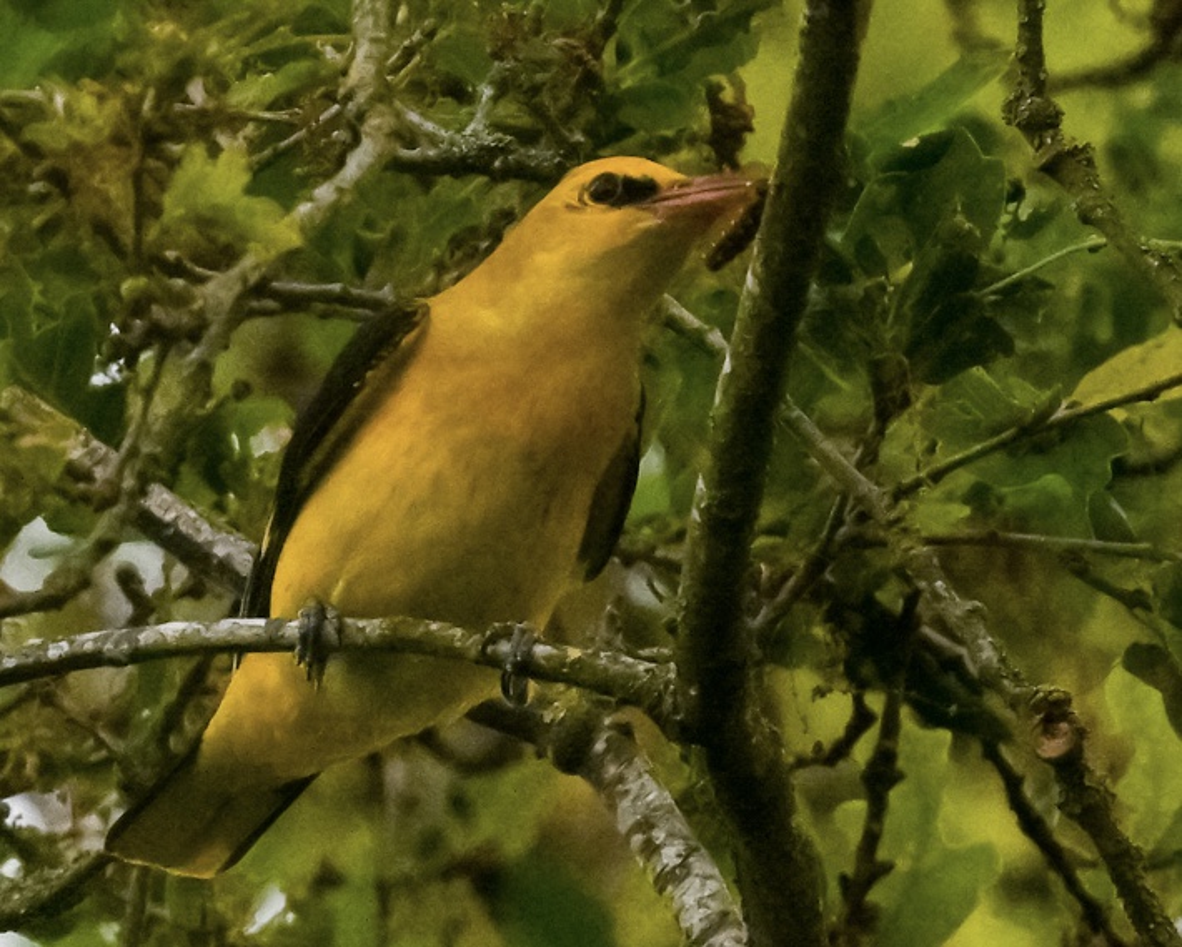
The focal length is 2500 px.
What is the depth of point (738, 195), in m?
0.579
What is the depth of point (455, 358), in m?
0.631
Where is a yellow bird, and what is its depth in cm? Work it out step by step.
Pixel: (442, 493)
Endpoints: (177, 872), (671, 173)
Apparent size = √((671 − 177)² + (872 − 173)²) = 856 px
Real size ≈ 21.5 cm
Depth = focal length × real size / apparent size = 2500 × 21.5 / 856 = 62.8 cm
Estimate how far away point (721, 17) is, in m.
0.631
